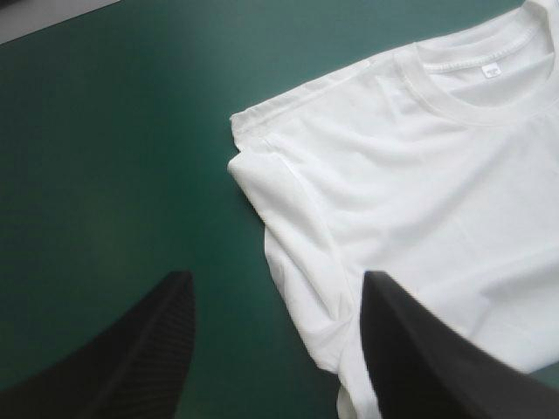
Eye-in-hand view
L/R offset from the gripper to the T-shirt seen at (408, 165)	right: 12.6cm
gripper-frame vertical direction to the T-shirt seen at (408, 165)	down
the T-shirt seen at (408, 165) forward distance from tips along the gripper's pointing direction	28.7cm
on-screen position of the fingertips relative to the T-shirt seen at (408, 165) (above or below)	below
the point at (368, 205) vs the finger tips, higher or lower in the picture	higher
